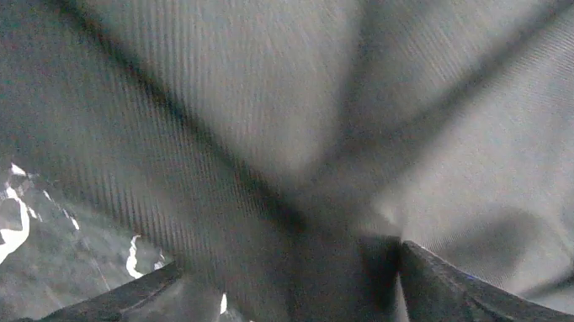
[request] Should the end effector go left or right so it's aligned with the fabric near x=248, y=124?
[a] right
[b] left
[reply] [b] left
